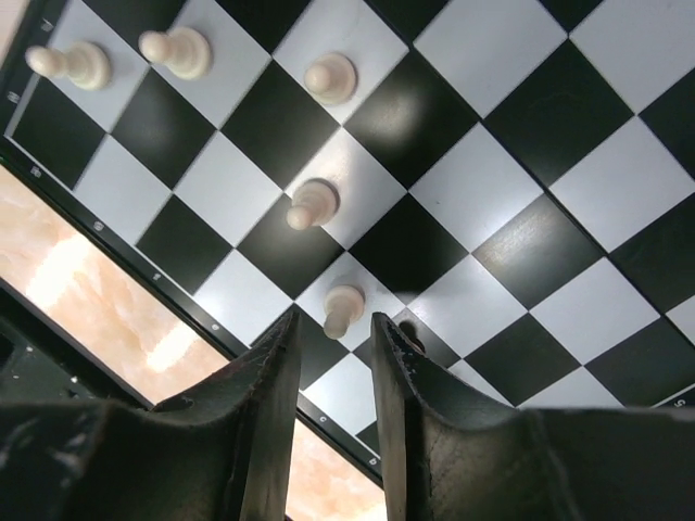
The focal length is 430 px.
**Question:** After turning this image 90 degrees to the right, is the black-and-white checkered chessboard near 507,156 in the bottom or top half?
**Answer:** Bottom.

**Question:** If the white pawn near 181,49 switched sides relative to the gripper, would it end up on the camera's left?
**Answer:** No.

